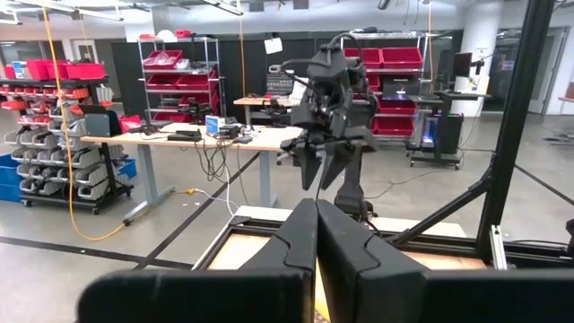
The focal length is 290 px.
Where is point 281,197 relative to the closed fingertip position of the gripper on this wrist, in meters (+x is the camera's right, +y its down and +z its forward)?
(-0.097, 0.334, 2.949)

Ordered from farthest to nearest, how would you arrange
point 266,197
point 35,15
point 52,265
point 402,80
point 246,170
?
point 35,15 → point 402,80 → point 246,170 → point 266,197 → point 52,265

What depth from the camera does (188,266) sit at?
2046mm

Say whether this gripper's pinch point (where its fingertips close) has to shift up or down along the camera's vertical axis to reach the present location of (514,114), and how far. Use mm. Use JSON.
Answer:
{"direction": "up", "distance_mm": 133}

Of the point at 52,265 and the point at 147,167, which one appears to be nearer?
the point at 52,265

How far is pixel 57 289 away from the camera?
182.7 cm

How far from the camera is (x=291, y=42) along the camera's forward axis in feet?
15.358

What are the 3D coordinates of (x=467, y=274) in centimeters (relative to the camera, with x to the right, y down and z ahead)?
(2.2, 1.4, 3.5)

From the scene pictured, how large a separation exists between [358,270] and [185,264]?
2260 mm

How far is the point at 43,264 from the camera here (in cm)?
205.2

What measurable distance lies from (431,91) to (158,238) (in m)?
3.895

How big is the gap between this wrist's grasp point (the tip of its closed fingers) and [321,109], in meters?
0.385

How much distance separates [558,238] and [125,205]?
12.704 feet

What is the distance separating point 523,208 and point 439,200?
735mm

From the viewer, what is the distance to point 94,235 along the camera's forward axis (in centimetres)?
240.1

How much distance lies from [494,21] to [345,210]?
5.040 meters

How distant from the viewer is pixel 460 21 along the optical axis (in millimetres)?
4394

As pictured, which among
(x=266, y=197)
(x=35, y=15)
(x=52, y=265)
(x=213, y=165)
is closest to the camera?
(x=52, y=265)

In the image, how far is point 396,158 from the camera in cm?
421.6

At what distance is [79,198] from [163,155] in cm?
173.4

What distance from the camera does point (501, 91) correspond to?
445.3 centimetres

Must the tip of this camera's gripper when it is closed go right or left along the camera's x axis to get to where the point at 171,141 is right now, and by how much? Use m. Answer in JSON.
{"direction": "left", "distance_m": 0.932}

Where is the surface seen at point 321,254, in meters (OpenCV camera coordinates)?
(0.010, 0.028, 0.091)

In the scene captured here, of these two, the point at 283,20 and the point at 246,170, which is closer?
the point at 246,170

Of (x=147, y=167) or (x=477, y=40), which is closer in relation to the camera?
(x=147, y=167)

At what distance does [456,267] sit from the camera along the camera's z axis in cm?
74.8

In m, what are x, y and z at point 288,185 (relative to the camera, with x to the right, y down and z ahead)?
(-0.012, 0.243, 3.361)
